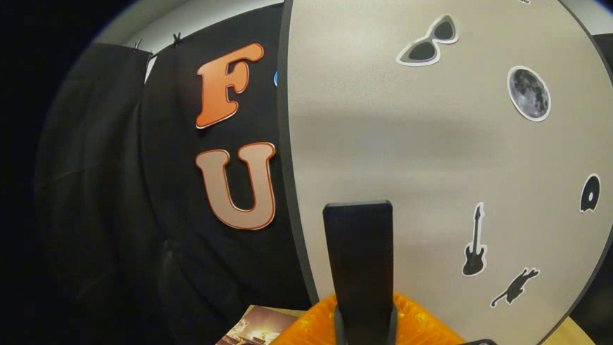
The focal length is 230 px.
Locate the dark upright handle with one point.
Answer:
[359, 266]

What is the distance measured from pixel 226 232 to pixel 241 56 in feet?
2.112

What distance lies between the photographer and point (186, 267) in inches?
29.45

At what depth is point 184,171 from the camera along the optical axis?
30.30 inches

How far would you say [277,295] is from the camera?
64.4 centimetres

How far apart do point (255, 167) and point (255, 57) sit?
15.04 inches

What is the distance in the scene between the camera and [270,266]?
661mm

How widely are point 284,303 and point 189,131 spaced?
0.730m

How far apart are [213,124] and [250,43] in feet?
1.035

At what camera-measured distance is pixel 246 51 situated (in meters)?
0.620

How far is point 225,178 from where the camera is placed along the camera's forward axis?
0.697m

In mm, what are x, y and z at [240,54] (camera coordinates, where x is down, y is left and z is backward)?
(-431, 239, -628)

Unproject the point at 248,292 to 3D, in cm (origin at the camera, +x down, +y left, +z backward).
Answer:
(44.5, 22.5, -66.5)

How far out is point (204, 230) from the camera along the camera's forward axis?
758mm

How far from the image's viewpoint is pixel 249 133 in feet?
2.138
